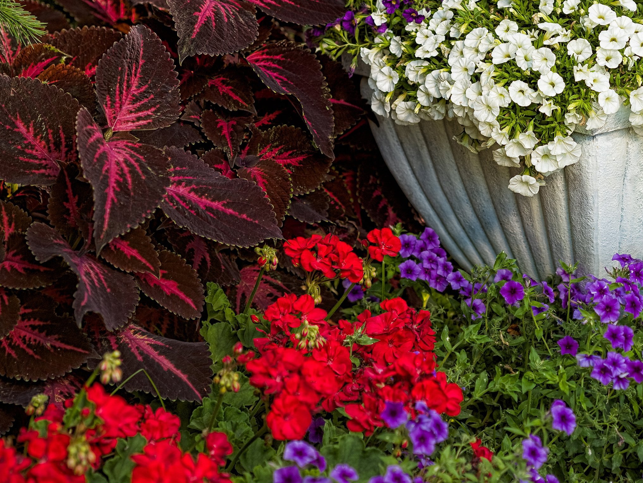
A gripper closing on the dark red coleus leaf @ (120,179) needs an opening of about 2.4 in.
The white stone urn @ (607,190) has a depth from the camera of 45.5 in.
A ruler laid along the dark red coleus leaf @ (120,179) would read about 3.9 in.
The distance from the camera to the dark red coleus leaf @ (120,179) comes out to 40.9 in.
